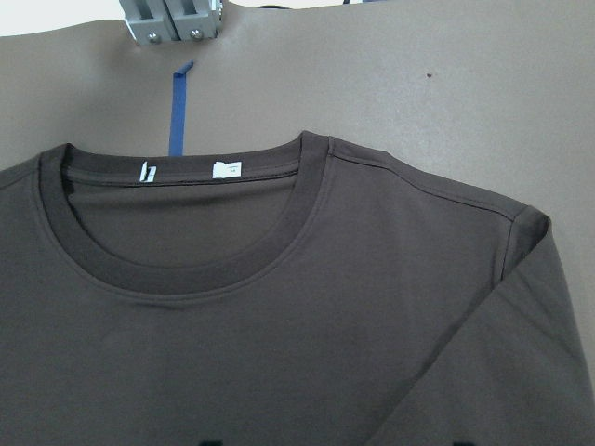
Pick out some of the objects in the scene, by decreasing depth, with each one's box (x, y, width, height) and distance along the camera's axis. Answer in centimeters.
- blue tape strip: [169, 60, 24, 96]; 33.9 cm
- gray metal bracket: [120, 0, 103, 45]; 33.6 cm
- dark gray t-shirt: [0, 130, 595, 316]; 28.5 cm

